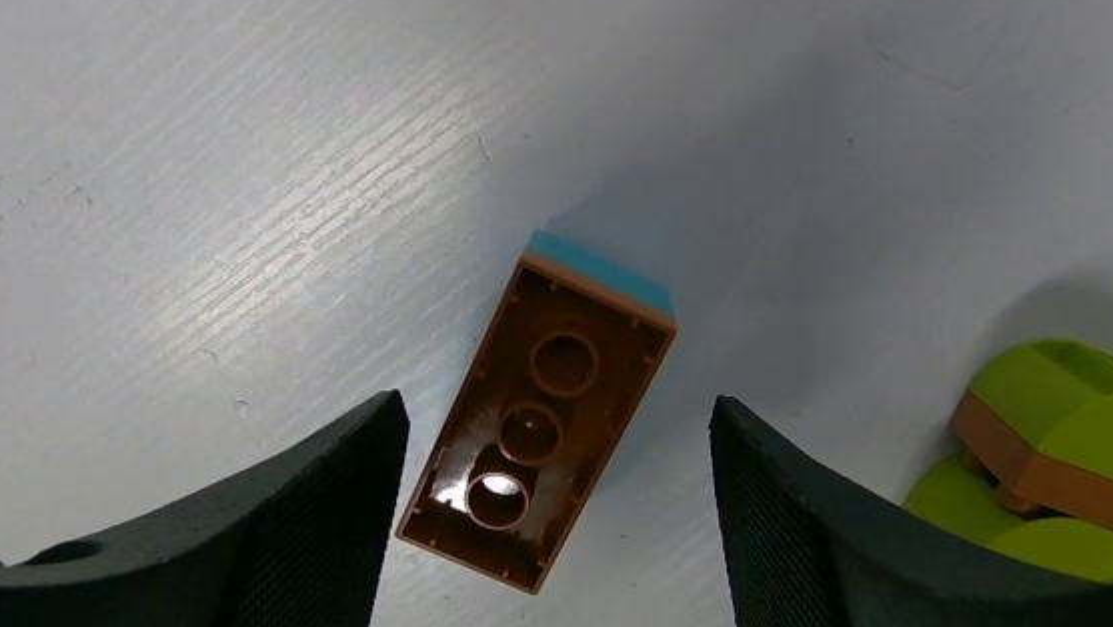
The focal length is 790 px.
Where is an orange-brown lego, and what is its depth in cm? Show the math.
Position in the image: (573, 349)
Endpoints: (461, 391), (608, 459)
Size in the image = √((608 - 461)² + (459 - 391)²) = 162 px
Actual size ≈ 3.0 cm
Depth = focal length · actual size / size in the image = 790 · 3.0 / 162 = 14.6 cm
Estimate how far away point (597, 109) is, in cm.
16.0
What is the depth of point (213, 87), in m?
0.163
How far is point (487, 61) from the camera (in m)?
0.158
